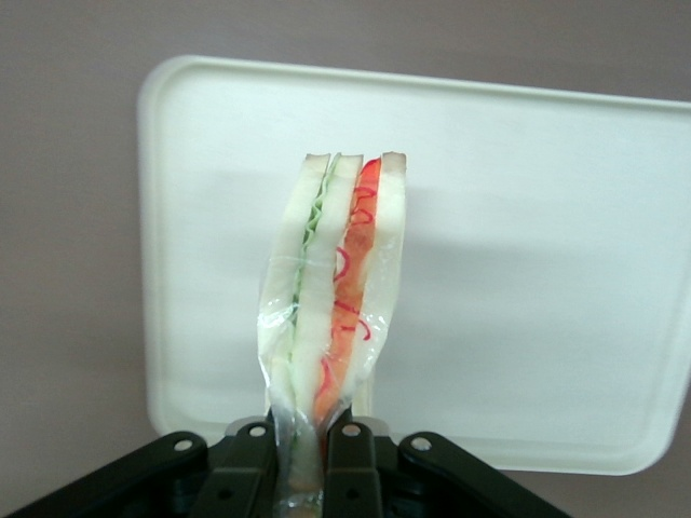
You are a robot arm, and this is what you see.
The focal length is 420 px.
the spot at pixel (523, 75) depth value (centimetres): 25.5
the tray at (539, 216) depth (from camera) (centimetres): 27.6
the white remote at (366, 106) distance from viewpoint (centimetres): not in view
